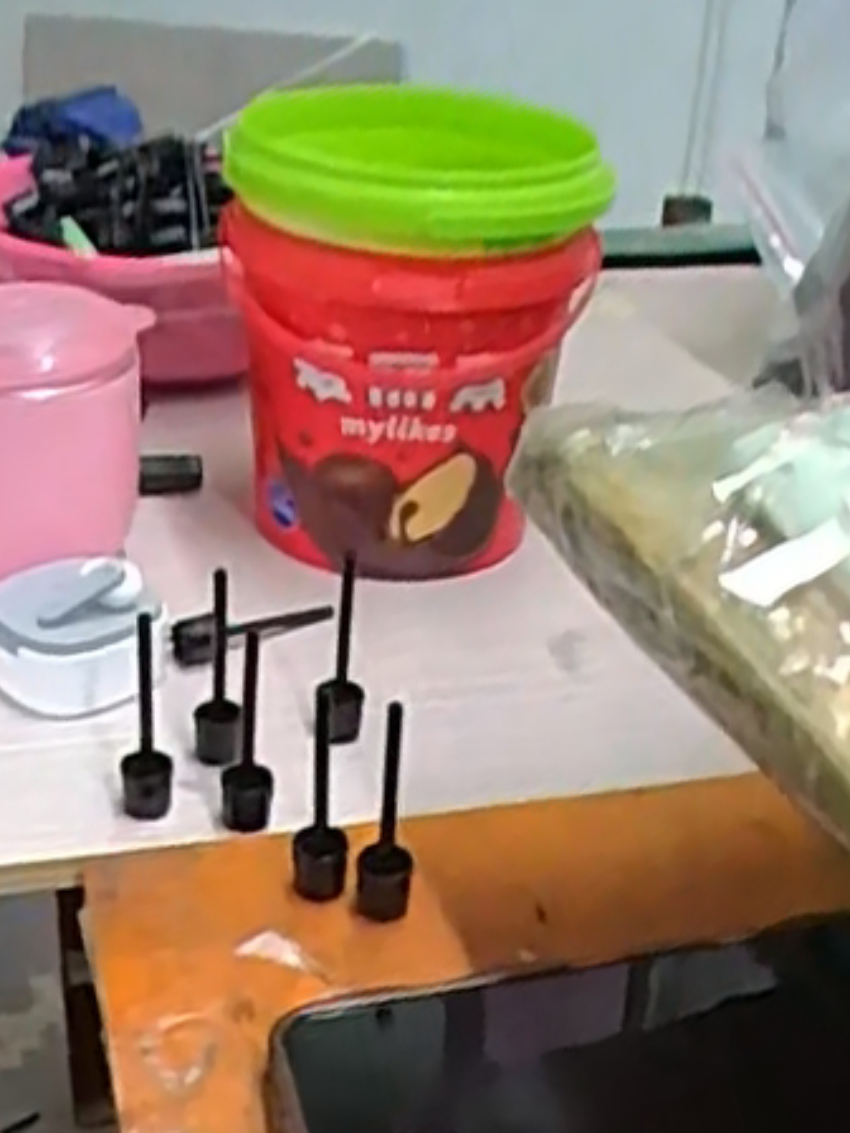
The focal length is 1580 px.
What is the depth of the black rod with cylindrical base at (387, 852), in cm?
40.7
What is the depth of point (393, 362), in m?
0.537
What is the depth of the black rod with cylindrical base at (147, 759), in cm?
44.8
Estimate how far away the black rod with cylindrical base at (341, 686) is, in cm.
48.3
